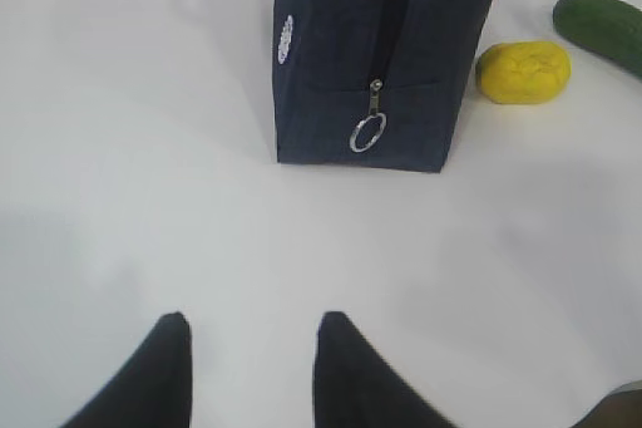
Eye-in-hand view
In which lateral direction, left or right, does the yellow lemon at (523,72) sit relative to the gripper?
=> right
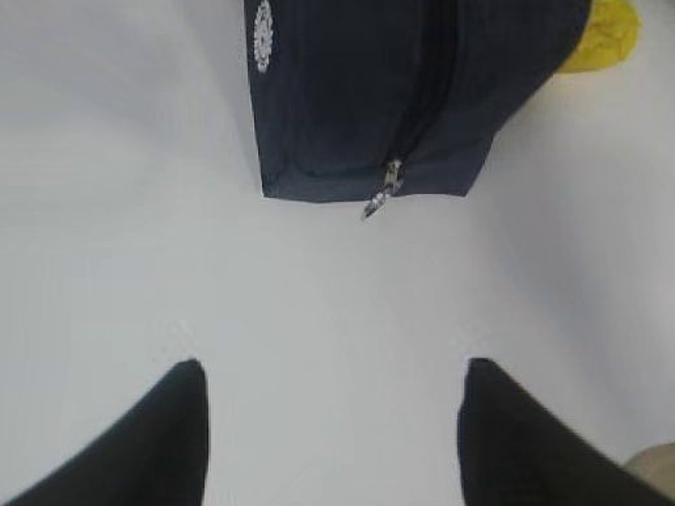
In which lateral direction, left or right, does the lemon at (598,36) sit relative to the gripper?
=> right
